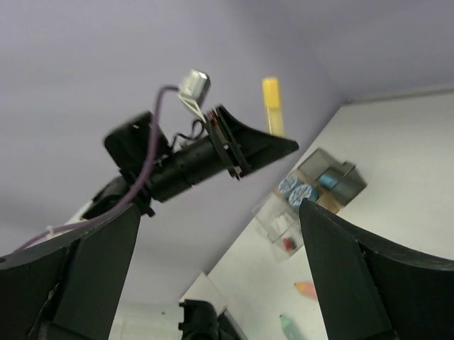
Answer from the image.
- lateral correction for the yellow cap at (272,91): right: 6 cm
- the yellow cap at (272,91) depth: 38 cm
